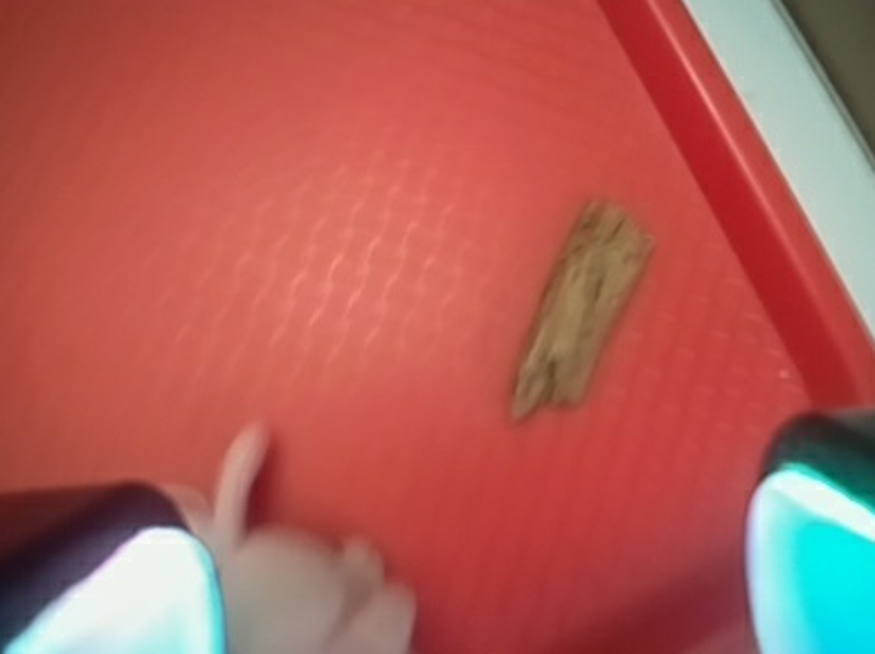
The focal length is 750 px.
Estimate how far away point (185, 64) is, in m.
0.229
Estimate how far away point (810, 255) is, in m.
0.217
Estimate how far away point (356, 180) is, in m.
0.228
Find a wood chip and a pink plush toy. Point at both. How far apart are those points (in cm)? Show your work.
Wood chip: at (583, 311), depth ≈ 22.2 cm
Pink plush toy: at (338, 652), depth ≈ 17.9 cm
Gap across the image ≈ 10.5 cm
Depth gap = 22.2 - 17.9 = 4.3 cm
Straight-line distance = √(gap across the image² + depth gap²) = √(10.5² + 4.3²) = 11.3 cm
